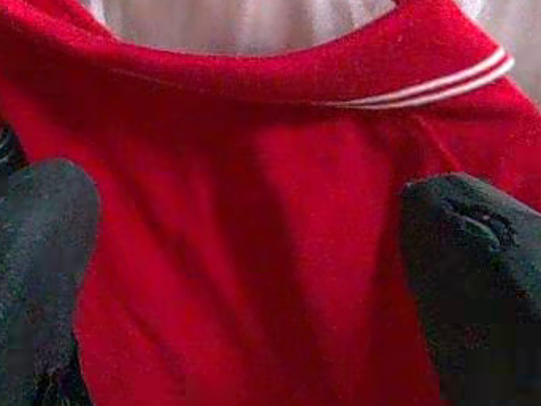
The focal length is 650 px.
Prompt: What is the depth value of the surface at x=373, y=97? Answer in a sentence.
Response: It's roughly 269 millimetres from the lens.

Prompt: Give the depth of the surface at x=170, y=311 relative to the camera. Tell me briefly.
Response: About 366 millimetres from the camera.

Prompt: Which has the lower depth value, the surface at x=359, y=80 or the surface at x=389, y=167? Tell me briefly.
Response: Going with the surface at x=359, y=80.

